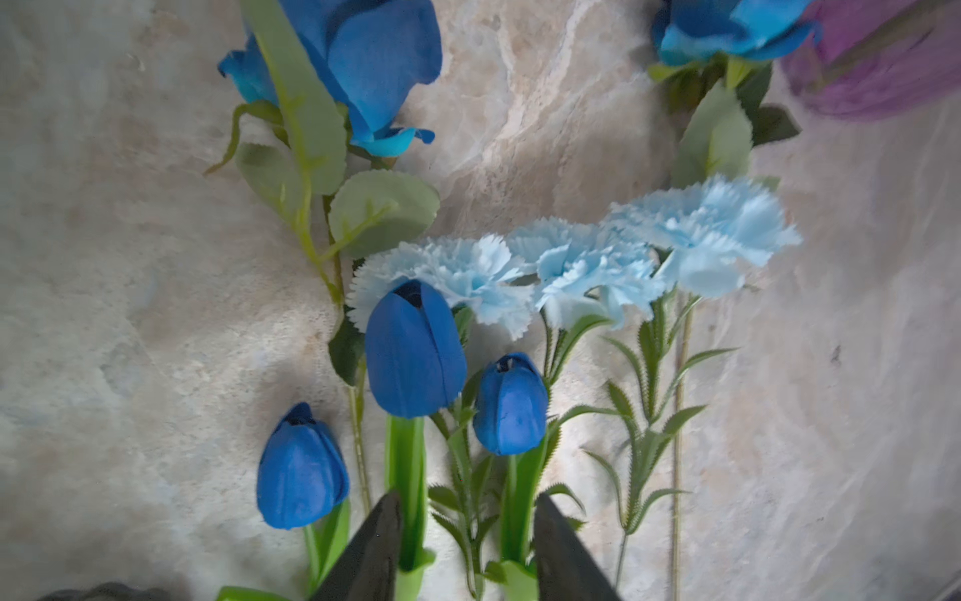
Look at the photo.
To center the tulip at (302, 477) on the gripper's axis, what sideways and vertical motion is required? Left 66 millimetres, then down 26 millimetres.
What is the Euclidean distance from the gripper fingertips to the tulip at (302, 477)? 76 millimetres.
